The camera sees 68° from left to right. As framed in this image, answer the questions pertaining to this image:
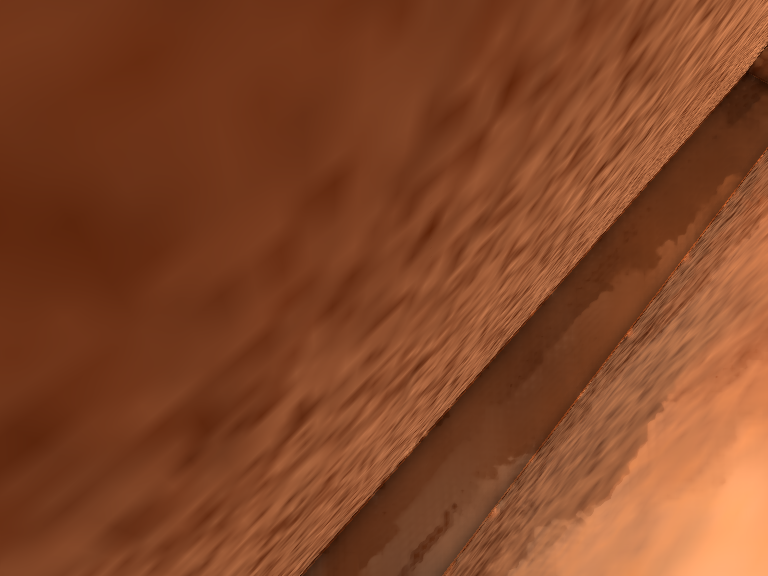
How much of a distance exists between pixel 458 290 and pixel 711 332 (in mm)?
349

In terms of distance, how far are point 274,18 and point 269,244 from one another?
7.0 cm

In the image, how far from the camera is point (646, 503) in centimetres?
40.9

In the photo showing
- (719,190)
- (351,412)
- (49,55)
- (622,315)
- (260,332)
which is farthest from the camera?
(719,190)

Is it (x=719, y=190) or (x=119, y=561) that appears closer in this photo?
(x=119, y=561)

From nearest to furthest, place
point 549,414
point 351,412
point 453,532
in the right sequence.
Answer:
point 351,412, point 453,532, point 549,414

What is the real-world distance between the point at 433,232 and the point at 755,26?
105.1 centimetres

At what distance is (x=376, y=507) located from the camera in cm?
112.3

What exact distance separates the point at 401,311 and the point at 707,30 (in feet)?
1.584

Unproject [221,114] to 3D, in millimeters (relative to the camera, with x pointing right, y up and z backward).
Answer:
(-33, 36, -117)

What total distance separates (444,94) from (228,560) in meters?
0.385

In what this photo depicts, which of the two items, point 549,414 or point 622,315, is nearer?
point 549,414

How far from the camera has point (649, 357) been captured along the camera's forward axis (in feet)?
2.793

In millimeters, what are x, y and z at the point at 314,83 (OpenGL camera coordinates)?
(-16, 48, -134)

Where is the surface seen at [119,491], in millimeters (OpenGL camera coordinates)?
(-92, -71, -198)

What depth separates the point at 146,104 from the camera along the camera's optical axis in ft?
0.331

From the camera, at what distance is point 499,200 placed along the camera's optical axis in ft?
1.167

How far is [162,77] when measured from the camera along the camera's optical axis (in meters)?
0.100

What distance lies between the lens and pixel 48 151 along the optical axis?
9.2 cm

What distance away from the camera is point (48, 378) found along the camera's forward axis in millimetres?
129

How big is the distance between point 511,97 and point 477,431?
1.054 meters

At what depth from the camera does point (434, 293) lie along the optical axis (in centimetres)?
38.4

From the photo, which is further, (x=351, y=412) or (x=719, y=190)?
(x=719, y=190)
